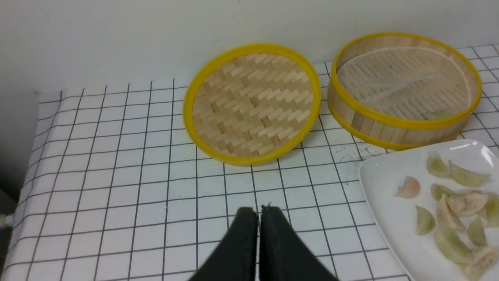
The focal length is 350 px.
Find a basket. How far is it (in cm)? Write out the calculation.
Location: (374, 117)
Edge pixels: (330, 81), (478, 103)
Size in the image = √((478 - 330)² + (103 - 81)²) = 150 px
True size ≈ 24.8 cm
Depth = focal length × true size / size in the image = 350 × 24.8 / 150 = 57.9 cm
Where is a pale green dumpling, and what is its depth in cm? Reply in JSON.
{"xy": [441, 114], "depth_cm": 61.0}
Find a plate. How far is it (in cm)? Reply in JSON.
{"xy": [390, 218], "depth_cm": 52.4}
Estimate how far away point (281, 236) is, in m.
0.09
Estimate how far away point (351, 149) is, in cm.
62.3
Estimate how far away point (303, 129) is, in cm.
59.8
